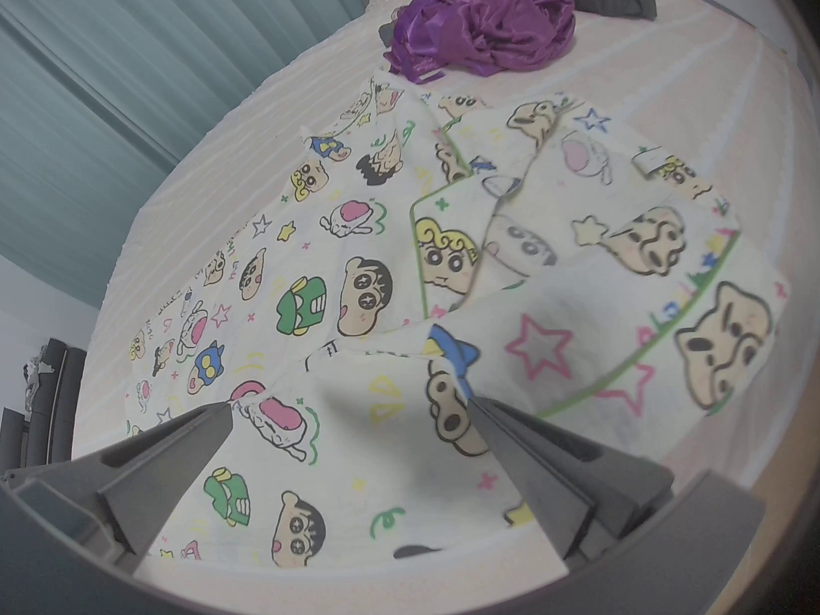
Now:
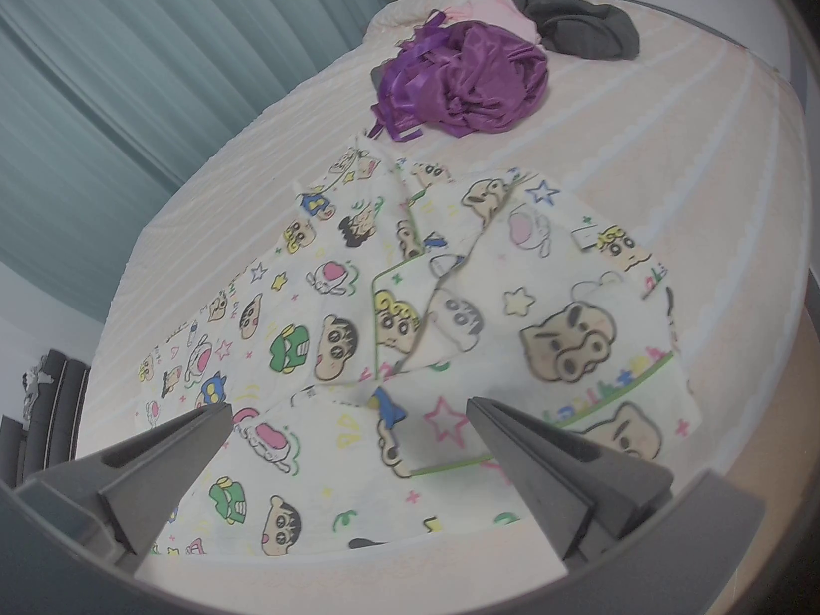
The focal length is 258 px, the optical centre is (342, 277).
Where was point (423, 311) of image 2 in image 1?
[480, 240]
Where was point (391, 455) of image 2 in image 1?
[450, 425]
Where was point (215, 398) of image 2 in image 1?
[210, 372]
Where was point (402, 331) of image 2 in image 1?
[454, 267]
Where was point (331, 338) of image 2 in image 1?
[358, 284]
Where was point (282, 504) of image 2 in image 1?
[297, 502]
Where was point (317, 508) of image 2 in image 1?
[346, 506]
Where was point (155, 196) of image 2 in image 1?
[152, 177]
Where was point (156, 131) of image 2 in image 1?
[152, 109]
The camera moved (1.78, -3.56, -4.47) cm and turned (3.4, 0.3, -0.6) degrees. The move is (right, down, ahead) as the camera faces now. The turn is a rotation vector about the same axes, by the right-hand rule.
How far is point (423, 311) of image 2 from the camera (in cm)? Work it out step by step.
In image 1: (480, 240)
Lens distortion: too large to triangulate
Depth by eye ≈ 17.5 cm
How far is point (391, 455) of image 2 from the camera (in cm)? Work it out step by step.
In image 1: (450, 425)
Lens distortion: too large to triangulate
Depth by eye ≈ 14.0 cm
